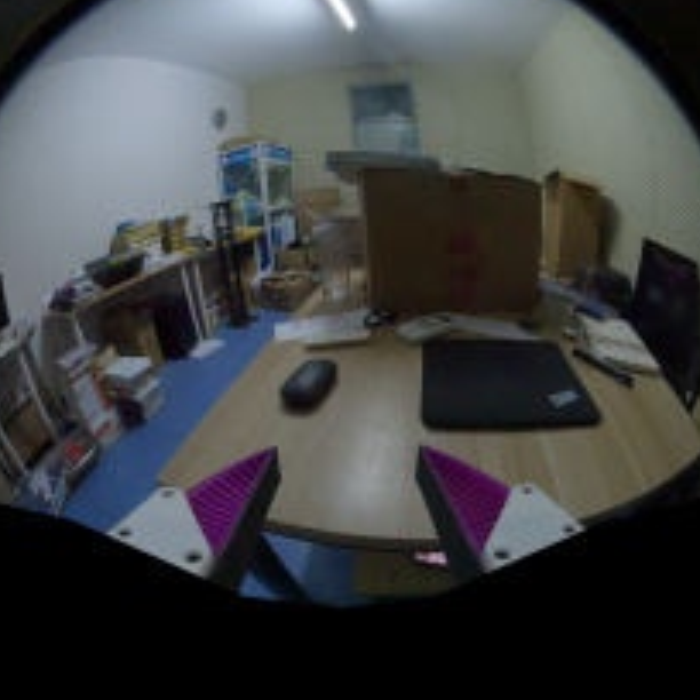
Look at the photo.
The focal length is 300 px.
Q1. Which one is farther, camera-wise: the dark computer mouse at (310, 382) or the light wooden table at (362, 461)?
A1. dark computer mouse

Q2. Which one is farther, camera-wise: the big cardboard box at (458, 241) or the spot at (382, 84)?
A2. spot at (382, 84)

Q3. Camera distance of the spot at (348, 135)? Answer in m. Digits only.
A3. 3.161

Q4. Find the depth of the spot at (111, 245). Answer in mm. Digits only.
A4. 1668

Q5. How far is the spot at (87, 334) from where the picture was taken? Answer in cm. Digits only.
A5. 149.3

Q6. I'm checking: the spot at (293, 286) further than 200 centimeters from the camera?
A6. Yes.

